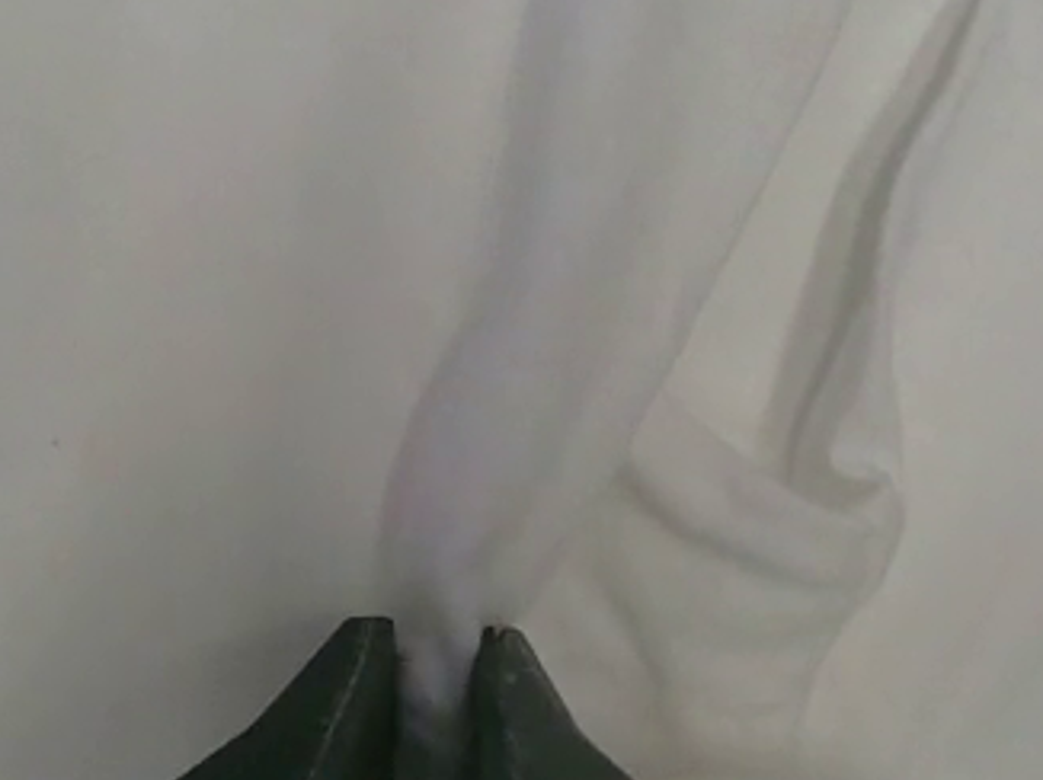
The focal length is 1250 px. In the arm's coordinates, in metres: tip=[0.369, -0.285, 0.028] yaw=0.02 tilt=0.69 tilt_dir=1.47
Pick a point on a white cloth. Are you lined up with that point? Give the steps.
White cloth: at (100, 241)
Going straight down, the gripper lands at: (432, 635)
Error right in the image ≈ -0.039 m
Error up in the image ≈ 0.048 m
Image right, in the arm's axes = (cos(yaw), sin(yaw)) = (cos(0.02), sin(0.02)) = (1.000, 0.020)
Image up, in the arm's axes = (-sin(yaw), cos(yaw)) = (-0.020, 1.000)
Move = error right × image right + error up × image up = -0.039 × (1.000, 0.020) + 0.048 × (-0.020, 1.000) = (-0.040, 0.047) m
Goal = tip + move = (0.369, -0.285) + (-0.040, 0.047) = (0.329, -0.238) m
Length of the move = √((-0.040)² + 0.047²) = 0.062 m
Lined up (within 0.02 m)? 0.062 ≥ 0.02, so no
